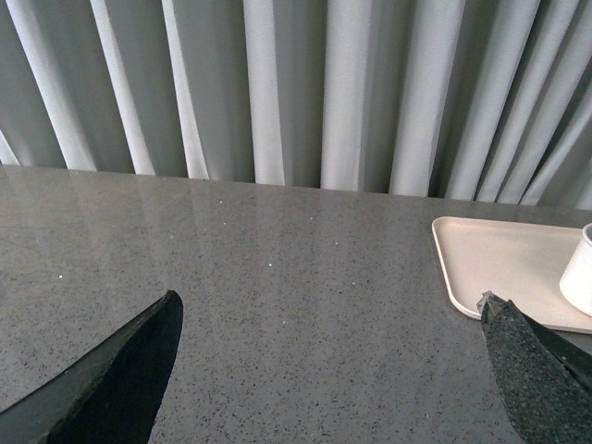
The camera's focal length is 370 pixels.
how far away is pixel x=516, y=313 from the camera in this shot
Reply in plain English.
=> Depth: 8.9 centimetres.
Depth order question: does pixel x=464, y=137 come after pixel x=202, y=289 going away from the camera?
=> Yes.
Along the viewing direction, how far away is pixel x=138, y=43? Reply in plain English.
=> The camera is 60.7 centimetres from pixel x=138, y=43.
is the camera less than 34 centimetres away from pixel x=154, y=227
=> No.
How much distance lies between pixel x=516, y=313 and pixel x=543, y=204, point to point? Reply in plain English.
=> ~72.1 centimetres
